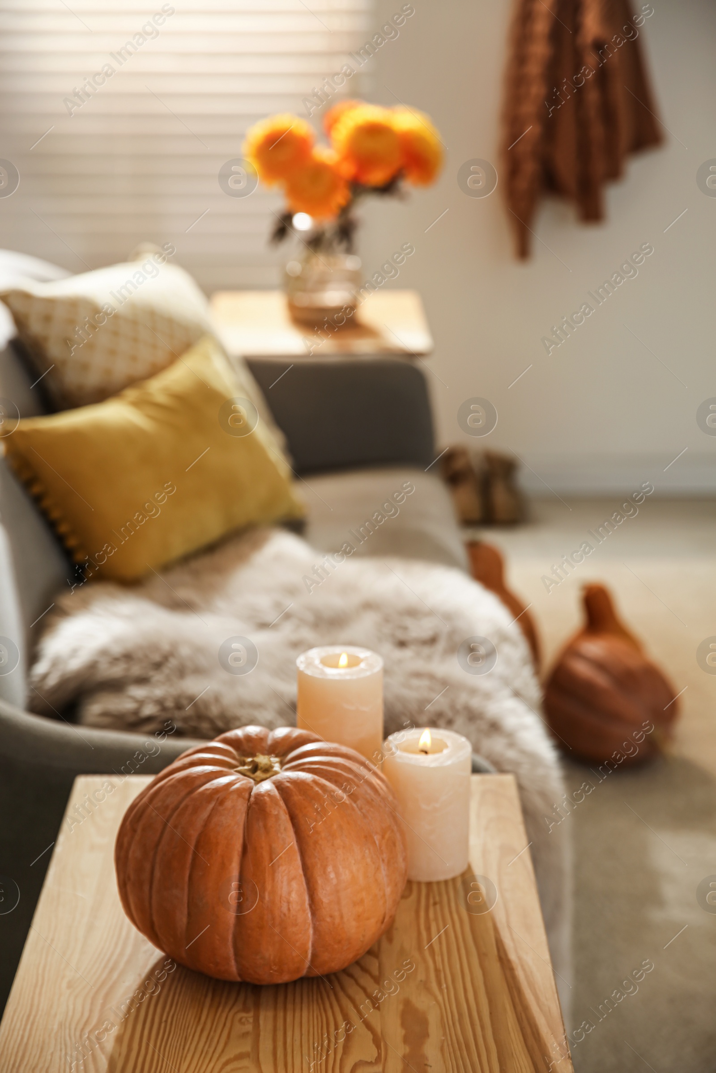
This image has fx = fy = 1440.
Question: how far away is the flower bouquet seen at (336, 188) from the white pillar candle seen at (432, 798)
A: 0.849 m
B: 1.315 m
C: 0.548 m
D: 2.036 m
Answer: B

Question: Please report the distance between the lens and the flower bouquet seen at (336, 188).
A: 2.257 m
B: 1.115 m
Answer: A

Question: Estimate depth: the white pillar candle seen at (432, 798).
A: 0.629 m
B: 4.246 m
C: 2.247 m
D: 1.189 m
Answer: D

Question: distance from camera to the spot at (220, 920)?
A: 1.096 m
B: 0.751 m
Answer: A

Question: Pick the nearer of the spot at (181, 658) and the spot at (325, 873).
A: the spot at (181, 658)
B: the spot at (325, 873)
Answer: B

Question: Can you measure the spot at (325, 873) to the spot at (287, 838)?
A: 0.103 m
B: 0.039 m
C: 0.024 m
D: 0.063 m
Answer: B

Question: what depth is the spot at (287, 838) at
A: 1.106 m
B: 0.574 m
Answer: A

